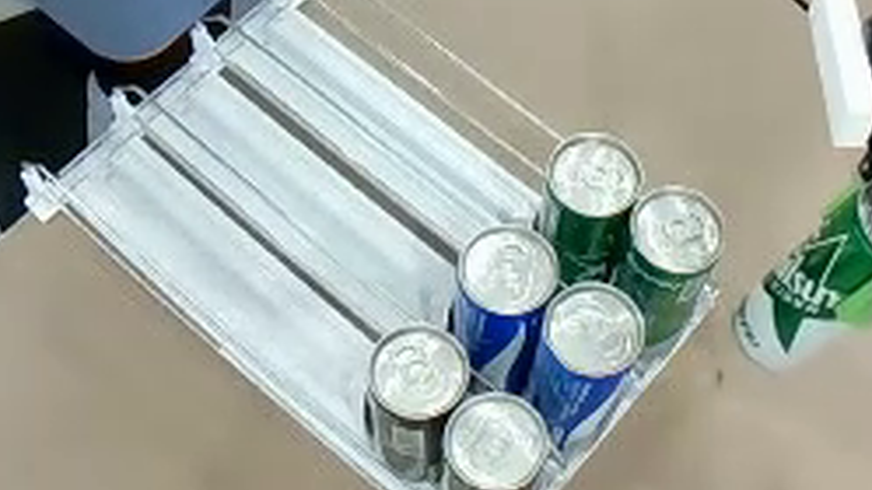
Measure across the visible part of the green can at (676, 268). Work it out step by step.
Physical size ≈ 4.6 cm
Endpoints: (624, 255), (708, 277)
Apparent size = √((708 − 624)² + (277 − 255)²) = 87 px
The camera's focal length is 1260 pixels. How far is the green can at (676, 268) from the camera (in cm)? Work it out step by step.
Distance = focal length × physical size ÷ apparent size = 1260 × 4.6 ÷ 87 = 66.6 cm
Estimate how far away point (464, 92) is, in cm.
86.1
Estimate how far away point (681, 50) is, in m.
0.901
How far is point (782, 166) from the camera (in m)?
0.865
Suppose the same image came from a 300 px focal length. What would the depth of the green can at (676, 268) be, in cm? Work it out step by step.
Distance = focal length × physical size ÷ apparent size = 300 × 4.6 ÷ 87 = 15.9 cm
